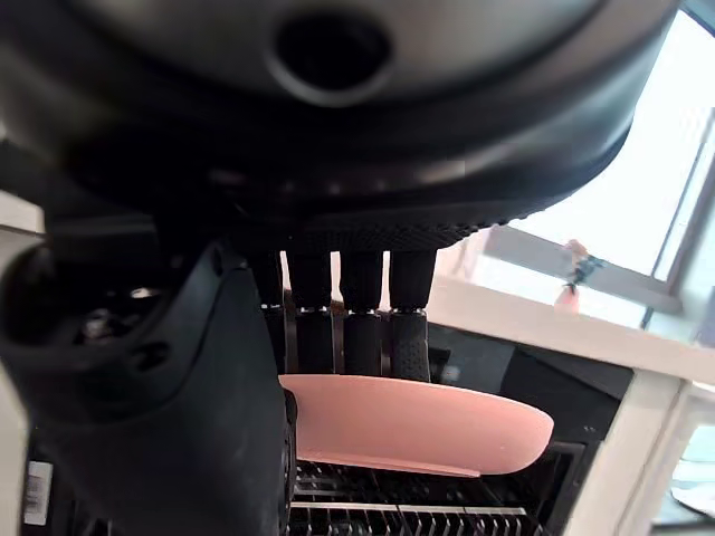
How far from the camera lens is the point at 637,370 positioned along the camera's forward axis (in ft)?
1.381

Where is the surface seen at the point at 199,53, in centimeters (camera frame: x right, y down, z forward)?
(-1.9, -2.8, 4.1)

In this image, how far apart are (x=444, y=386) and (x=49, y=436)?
90mm

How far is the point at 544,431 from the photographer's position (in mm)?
115

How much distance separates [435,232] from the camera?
0.082m

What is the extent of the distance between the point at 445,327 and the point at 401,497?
9.63 inches

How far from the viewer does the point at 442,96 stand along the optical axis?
4.8 cm

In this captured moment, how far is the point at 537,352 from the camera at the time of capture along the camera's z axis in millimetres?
362

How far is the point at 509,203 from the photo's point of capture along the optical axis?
0.061 meters

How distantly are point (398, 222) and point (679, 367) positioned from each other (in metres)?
0.495

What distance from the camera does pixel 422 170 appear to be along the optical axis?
0.183ft

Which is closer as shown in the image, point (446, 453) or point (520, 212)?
point (520, 212)

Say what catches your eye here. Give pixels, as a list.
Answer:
- pink plate (436, 429)

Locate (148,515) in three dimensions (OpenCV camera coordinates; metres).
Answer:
(-0.036, 0.041, 0.058)

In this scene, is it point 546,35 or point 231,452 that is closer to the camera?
point 546,35

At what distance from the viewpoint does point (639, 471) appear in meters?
0.475
